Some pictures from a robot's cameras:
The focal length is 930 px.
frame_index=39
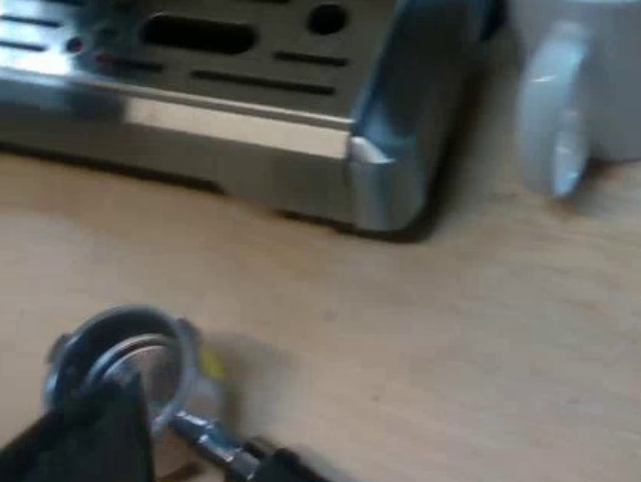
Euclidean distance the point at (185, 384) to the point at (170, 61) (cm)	14.7
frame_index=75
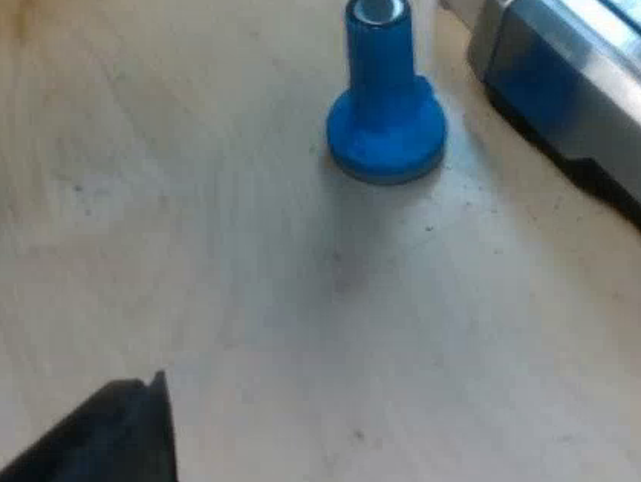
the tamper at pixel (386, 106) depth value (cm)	35.9
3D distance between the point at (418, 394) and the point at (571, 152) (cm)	11.4
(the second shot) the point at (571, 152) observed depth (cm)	35.7
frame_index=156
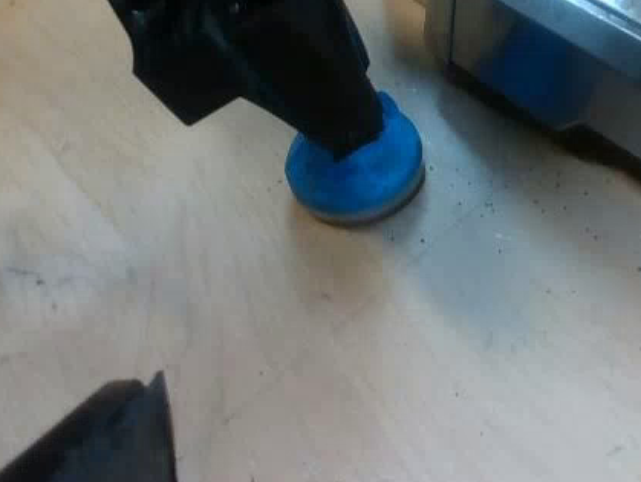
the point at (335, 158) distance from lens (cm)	32.1
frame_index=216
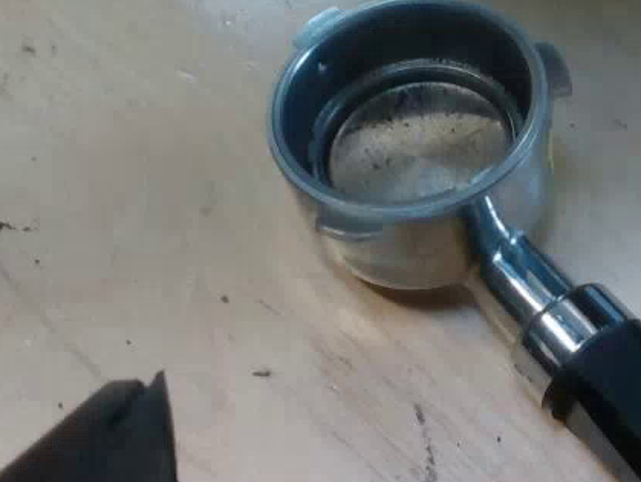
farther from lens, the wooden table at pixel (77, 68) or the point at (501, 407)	wooden table at pixel (77, 68)
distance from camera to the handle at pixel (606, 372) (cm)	17.4
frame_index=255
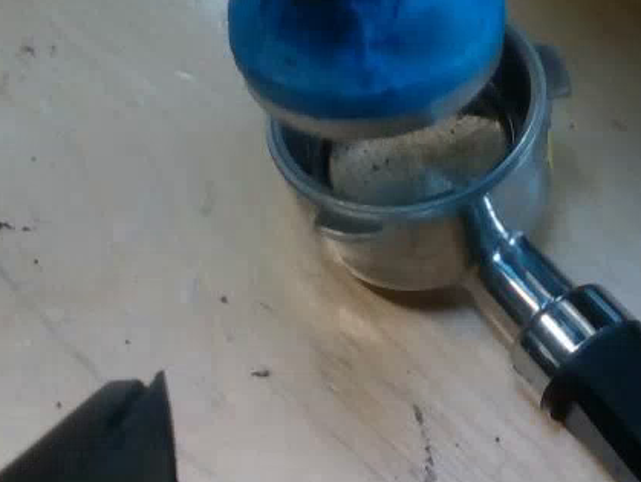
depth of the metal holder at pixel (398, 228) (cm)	18.4
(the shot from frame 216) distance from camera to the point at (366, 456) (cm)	19.7
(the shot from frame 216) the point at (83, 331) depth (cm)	22.2
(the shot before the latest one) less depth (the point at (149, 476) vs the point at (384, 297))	point at (149, 476)
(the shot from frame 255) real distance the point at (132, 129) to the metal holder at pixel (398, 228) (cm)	9.6
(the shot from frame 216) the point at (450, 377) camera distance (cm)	20.3
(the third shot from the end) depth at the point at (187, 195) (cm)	36.6
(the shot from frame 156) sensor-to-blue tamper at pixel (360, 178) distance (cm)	32.5
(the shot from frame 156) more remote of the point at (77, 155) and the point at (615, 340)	point at (77, 155)
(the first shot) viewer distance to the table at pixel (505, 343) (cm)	36.5
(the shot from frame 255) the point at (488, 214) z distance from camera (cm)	18.7
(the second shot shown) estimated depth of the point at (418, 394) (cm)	31.8
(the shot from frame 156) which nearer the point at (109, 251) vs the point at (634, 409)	point at (634, 409)
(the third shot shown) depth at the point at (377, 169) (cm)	32.5
